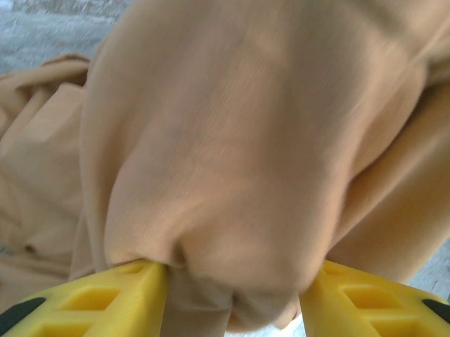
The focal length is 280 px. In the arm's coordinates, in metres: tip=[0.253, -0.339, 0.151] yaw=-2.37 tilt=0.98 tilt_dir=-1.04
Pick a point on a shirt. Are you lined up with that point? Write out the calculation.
Shirt: pixel (238, 140)
Where the gripper would land if lowered straight down: (232, 272)
Offset right in the image ≈ -0.013 m, ignoring height (the point only appears right of the landing spot because of the viewpoint)
Offset up in the image ≈ 0.025 m
Image right, in the arm's axes = (cos(yaw), sin(yaw)) = (cos(-2.37), sin(-2.37)) = (-0.717, -0.697)
Image up, in the arm's axes = (-sin(yaw), cos(yaw)) = (0.697, -0.717)
Move = offset right * image right + offset up * image up = -0.013 * (-0.717, -0.697) + 0.025 * (0.697, -0.717) = (0.027, -0.009) m
Target = tip + move = (0.253, -0.339) + (0.027, -0.009) = (0.280, -0.348) m
Distance to move = sqrt(0.027^2 + (-0.009)^2) = 0.028 m
Lined up (within 0.02 m)? 0.028 >= 0.02, so no
